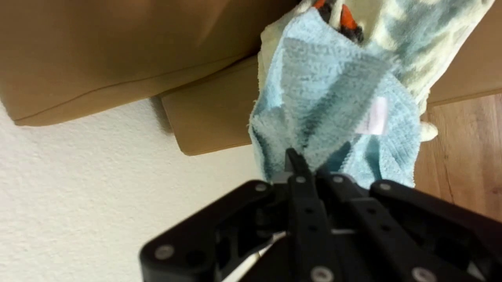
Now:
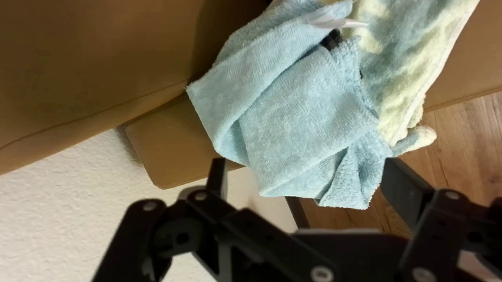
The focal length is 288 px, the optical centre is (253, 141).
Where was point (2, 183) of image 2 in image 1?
[63, 130]
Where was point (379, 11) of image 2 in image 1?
[397, 15]
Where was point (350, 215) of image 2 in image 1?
hidden
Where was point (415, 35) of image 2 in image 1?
[427, 38]
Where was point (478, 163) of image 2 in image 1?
[482, 173]
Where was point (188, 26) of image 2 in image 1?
[230, 12]
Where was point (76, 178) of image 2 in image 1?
[117, 136]
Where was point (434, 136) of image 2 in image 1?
[436, 133]
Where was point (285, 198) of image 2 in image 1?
hidden
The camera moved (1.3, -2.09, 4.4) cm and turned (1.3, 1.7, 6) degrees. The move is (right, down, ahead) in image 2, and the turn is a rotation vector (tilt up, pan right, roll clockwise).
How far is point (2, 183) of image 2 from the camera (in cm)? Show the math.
Same point in image 1: (63, 130)
Lens distortion: small
With the camera's turn undone = (63, 130) rotated by (-1.3, -1.7, -6) degrees = (51, 157)
Disparity in x = 51 − 2 = 49 px
Pixels from centre = 51 − 253 = -202 px
Depth = (focal length × move right − pixels from centre × move ahead) / disparity = (288 × 1.3 − (-202) × 4.4) / 49 = (374.4 − (-888.8)) / 49 = 1263.2 / 49 = 25.8 cm
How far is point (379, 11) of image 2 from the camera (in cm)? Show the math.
Same point in image 1: (397, 15)
Lens distortion: small
With the camera's turn undone = (397, 15) rotated by (-1.3, -1.7, -6) degrees = (372, 11)
Disparity in x = 372 − 379 = -7 px, too small to triangulate
Estimated depth ≈ 22.7 cm
